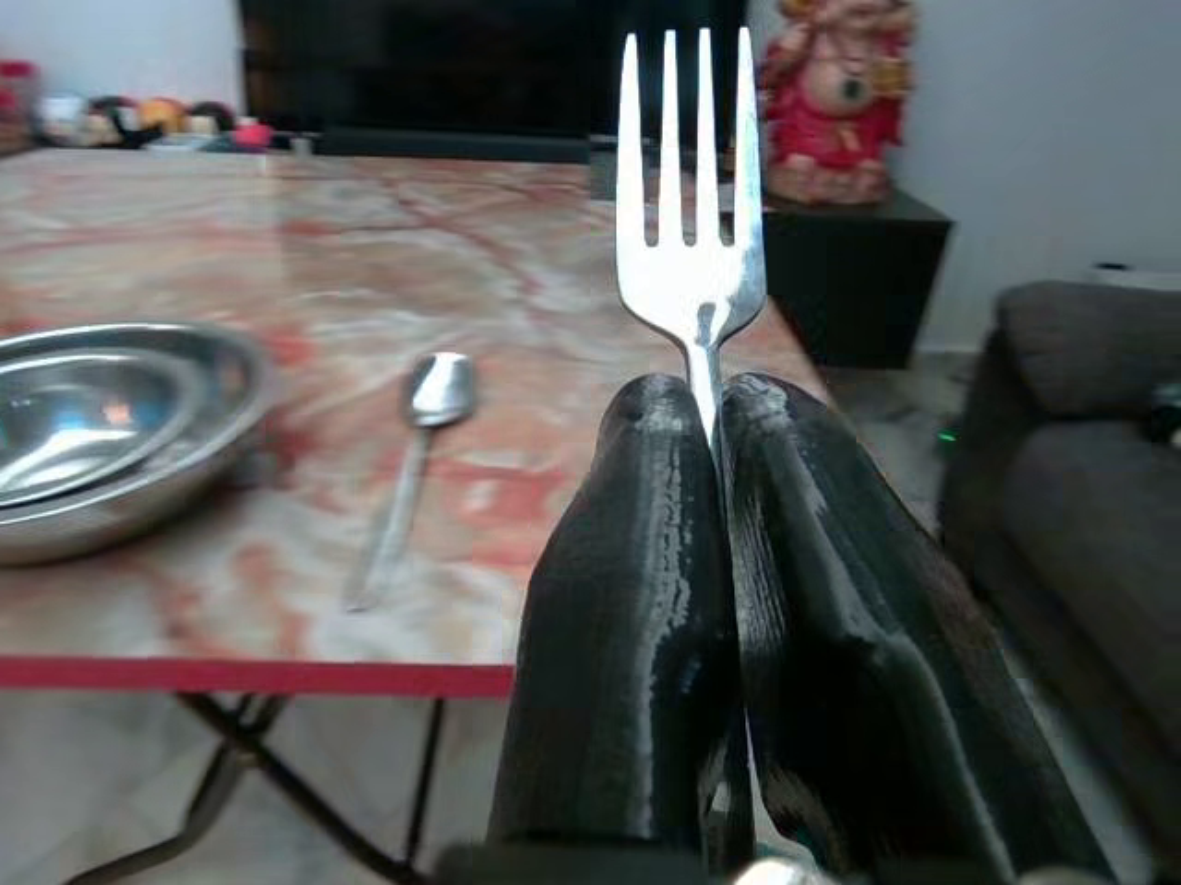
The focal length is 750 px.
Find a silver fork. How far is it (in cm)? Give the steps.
Position in the image: (703, 290)
Edge pixels: (616, 255), (763, 248)
Size in pixels = √((763 − 616)² + (255 − 248)²) = 147 px
Physical size ≈ 2.3 cm
Distance = focal length × physical size / size in pixels = 750 × 2.3 / 147 = 11.7 cm
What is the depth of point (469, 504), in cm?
31.8
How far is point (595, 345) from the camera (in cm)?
46.3
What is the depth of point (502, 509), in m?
0.316
